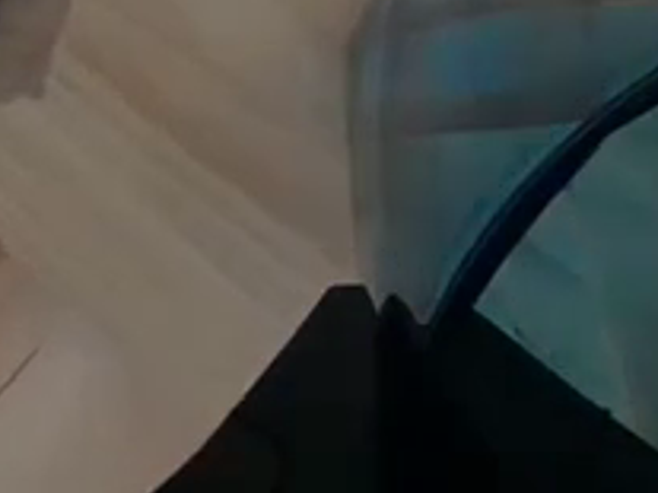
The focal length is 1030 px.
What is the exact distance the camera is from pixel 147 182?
0.782ft

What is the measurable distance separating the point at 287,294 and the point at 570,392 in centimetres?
16.9

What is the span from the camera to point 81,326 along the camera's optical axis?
286 millimetres

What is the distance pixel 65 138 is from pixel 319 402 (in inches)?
6.71

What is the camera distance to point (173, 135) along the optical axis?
237mm

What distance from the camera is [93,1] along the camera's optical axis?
22.9 centimetres

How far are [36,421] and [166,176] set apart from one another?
9.2 centimetres

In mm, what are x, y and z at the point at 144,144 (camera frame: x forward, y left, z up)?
(237, 43, 24)

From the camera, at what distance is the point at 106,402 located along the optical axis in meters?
0.29

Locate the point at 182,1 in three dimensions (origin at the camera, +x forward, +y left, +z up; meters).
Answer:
(0.232, 0.034, 0.056)

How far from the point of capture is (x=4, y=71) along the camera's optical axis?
0.23 metres

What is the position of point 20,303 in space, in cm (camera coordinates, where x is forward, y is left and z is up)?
(28.2, 8.5, -1.5)

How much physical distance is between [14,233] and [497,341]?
17.0 centimetres

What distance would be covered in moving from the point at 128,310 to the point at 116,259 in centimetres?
1.3

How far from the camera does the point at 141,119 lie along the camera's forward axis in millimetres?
236

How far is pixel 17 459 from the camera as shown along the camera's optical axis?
289mm

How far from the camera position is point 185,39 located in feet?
0.77
